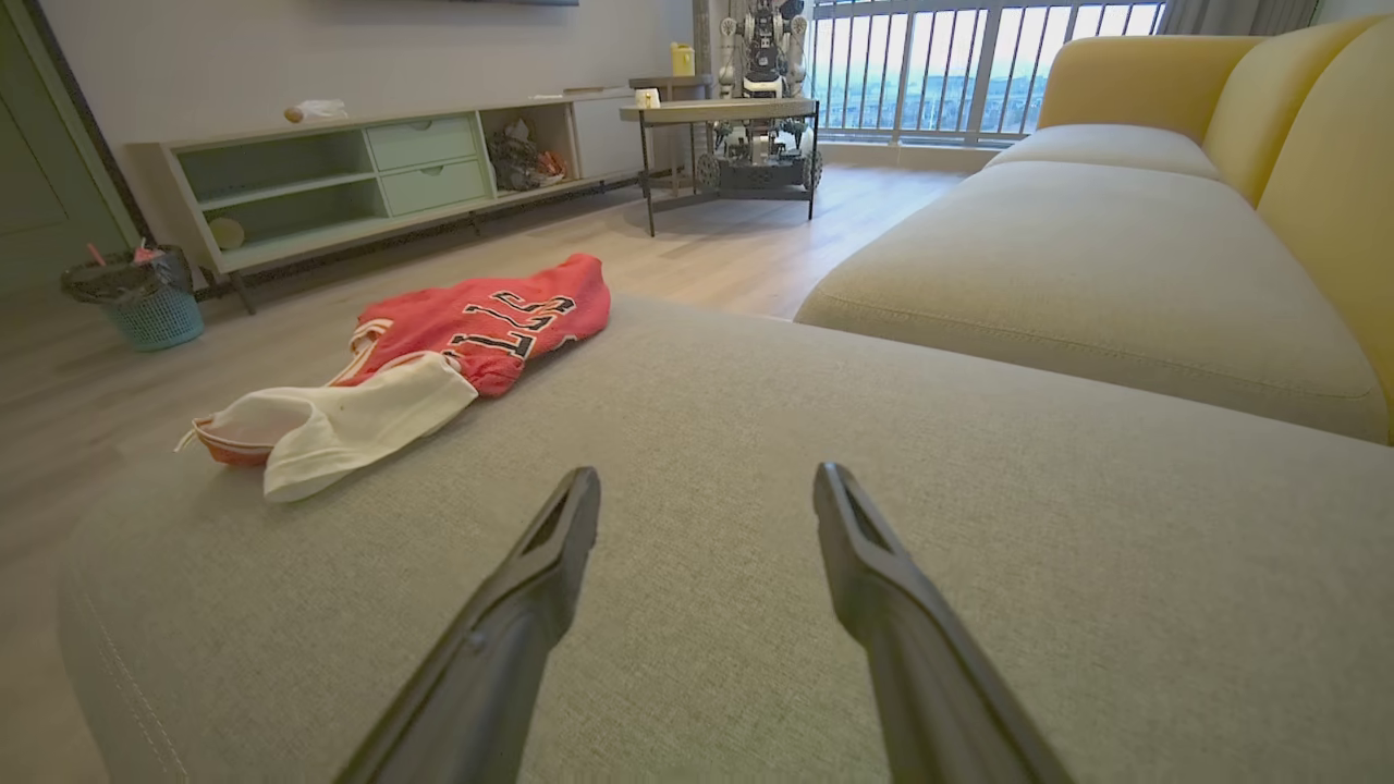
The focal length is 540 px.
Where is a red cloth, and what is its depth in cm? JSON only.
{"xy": [496, 319], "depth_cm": 40.1}
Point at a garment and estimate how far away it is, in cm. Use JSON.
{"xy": [317, 437], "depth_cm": 29.8}
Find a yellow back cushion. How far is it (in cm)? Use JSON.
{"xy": [1275, 74], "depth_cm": 119.2}
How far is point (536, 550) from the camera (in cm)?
8.6
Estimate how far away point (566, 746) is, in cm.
18.2
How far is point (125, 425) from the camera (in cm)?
119.0
